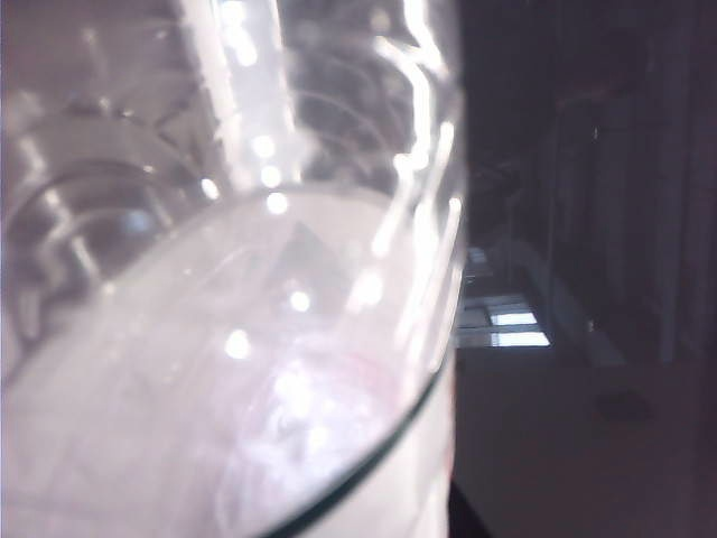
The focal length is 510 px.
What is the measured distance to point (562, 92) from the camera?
37.5 centimetres

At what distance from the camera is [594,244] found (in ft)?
1.27

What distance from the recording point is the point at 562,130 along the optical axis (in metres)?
0.38

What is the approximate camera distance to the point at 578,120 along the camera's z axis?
0.38 m

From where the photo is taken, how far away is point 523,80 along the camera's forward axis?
382 mm

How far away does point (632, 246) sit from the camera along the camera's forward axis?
1.242 feet

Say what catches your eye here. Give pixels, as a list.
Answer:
- glare-streaked mineral water bottle (224,280)
